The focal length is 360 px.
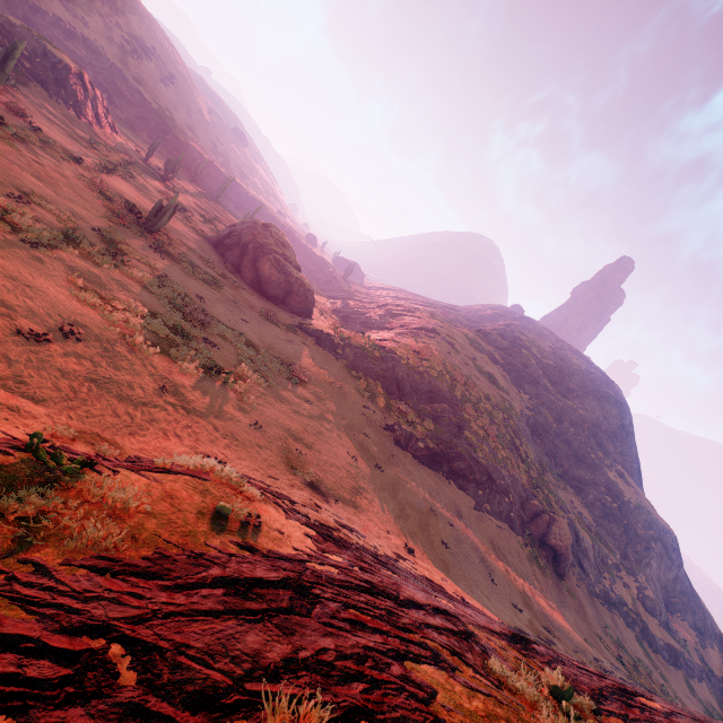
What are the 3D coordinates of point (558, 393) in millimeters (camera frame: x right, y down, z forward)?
(30742, 5021, 56375)

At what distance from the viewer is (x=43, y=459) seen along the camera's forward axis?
4309mm

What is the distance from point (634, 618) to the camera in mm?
32844

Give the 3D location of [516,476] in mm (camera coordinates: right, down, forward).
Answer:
(13468, 9942, 31344)

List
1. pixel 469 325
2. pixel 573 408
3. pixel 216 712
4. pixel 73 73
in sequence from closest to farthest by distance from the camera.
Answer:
1. pixel 216 712
2. pixel 73 73
3. pixel 573 408
4. pixel 469 325

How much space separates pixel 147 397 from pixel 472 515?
22.0 meters

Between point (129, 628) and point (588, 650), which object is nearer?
point (129, 628)

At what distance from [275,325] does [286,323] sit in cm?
174

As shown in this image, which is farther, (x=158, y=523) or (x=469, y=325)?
(x=469, y=325)

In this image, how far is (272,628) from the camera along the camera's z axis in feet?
11.0

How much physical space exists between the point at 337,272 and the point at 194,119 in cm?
3977

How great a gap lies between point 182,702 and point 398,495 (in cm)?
1739

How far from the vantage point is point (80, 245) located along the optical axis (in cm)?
1503

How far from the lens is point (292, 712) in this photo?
2395 millimetres

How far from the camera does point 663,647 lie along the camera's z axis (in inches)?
1305

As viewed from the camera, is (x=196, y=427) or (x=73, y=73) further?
(x=73, y=73)

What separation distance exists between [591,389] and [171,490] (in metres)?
69.0

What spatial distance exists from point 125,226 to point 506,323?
6283 cm

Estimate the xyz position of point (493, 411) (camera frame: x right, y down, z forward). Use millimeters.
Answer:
(13322, 5089, 36594)

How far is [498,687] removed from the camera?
12.5 ft

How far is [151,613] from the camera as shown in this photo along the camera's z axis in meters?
3.18

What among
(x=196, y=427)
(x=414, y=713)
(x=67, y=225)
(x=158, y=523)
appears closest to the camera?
(x=414, y=713)

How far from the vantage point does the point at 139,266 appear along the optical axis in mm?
17672
